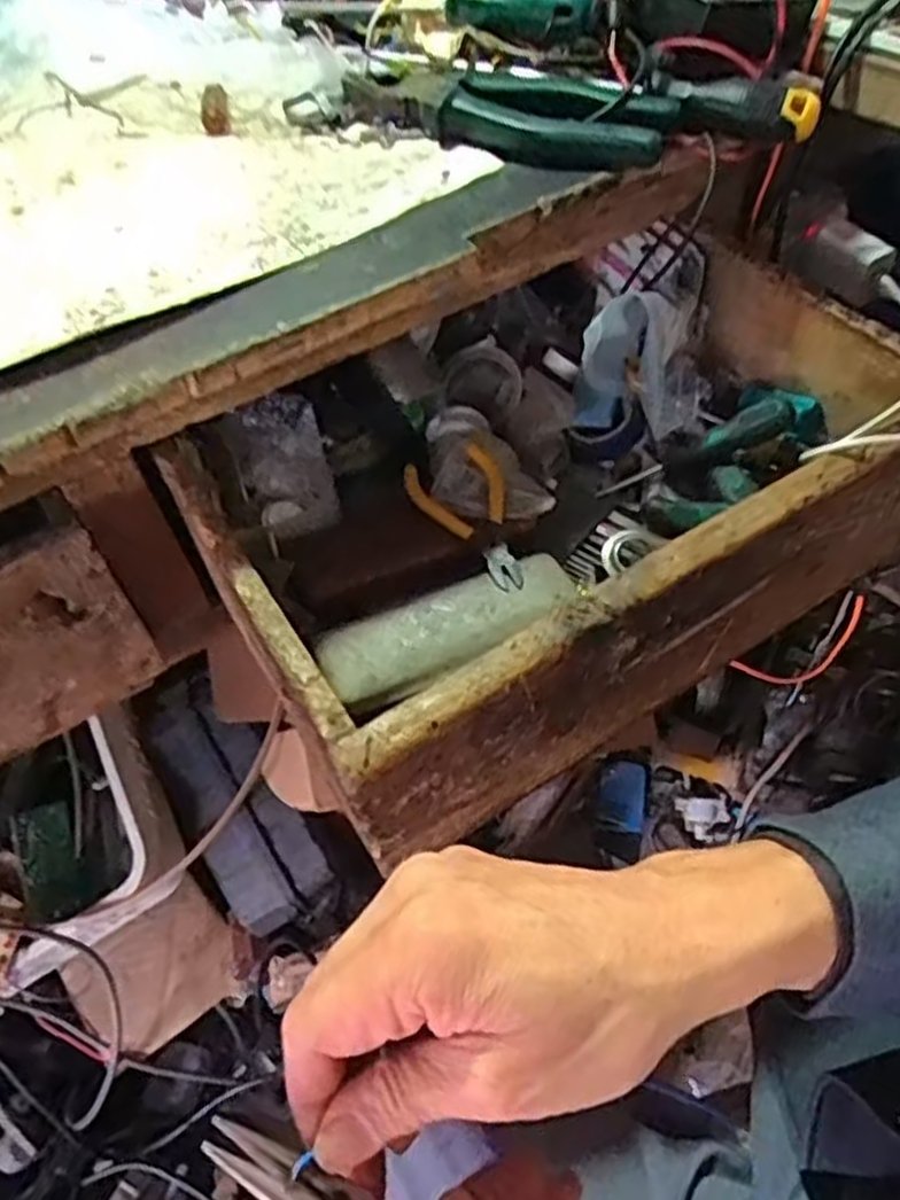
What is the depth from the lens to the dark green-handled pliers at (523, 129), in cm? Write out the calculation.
Edges: (341, 82), (661, 155)
Real span across the line of sight ≈ 18.9 cm
Apparent span = √((661 - 341)² + (155 - 82)²) = 328 px
Focal length ≈ 860 px
Depth = focal length × real span / apparent span = 860 × 18.9 / 328 = 49.6 cm
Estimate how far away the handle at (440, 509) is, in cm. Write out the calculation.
Edges: (412, 503), (501, 470)
Real span across the line of sight ≈ 5.7 cm
Apparent span = √((501 - 412)² + (503 - 470)²) = 95 px
Depth = focal length × real span / apparent span = 860 × 5.7 / 95 = 51.6 cm
